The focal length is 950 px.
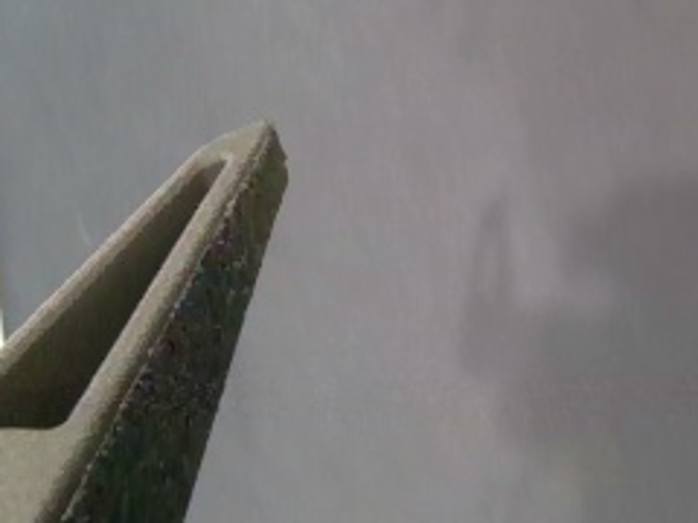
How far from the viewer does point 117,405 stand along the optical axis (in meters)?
0.09

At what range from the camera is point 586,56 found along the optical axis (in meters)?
0.30

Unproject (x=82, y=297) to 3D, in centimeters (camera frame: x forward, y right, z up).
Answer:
(9.9, -2.5, -0.3)

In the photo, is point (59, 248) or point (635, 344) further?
point (59, 248)

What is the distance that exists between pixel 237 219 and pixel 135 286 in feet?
0.05

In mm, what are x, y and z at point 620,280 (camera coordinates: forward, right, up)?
(311, 92, -7)

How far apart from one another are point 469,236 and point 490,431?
6.8 centimetres

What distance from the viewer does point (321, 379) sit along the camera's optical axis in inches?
13.73

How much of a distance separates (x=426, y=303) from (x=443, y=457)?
2.15 inches

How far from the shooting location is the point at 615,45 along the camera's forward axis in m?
0.30

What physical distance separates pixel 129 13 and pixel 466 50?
12.2 cm

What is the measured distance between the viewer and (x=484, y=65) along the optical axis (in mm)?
317

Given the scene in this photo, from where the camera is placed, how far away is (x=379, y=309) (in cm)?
33.9

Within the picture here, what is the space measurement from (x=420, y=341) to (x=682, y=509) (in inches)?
4.22

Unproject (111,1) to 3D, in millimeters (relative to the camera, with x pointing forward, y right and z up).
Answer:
(355, -81, 93)

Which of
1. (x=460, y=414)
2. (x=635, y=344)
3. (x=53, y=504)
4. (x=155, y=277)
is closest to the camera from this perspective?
(x=53, y=504)

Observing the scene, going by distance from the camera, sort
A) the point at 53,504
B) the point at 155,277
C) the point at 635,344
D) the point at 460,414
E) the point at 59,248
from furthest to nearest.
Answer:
the point at 59,248 → the point at 460,414 → the point at 635,344 → the point at 155,277 → the point at 53,504

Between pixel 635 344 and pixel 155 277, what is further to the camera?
pixel 635 344

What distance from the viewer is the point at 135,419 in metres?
0.09

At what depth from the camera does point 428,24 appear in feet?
1.05

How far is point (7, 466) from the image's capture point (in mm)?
82

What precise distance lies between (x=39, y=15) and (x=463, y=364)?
19.6cm
